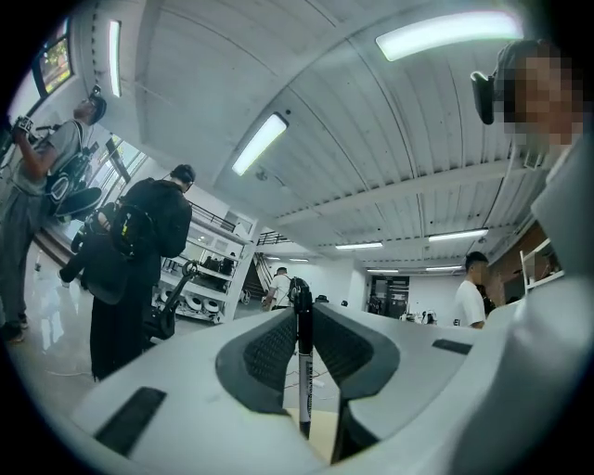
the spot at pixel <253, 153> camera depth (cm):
150
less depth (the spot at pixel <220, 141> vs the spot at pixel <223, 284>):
spot at pixel <220, 141>
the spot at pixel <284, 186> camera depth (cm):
213
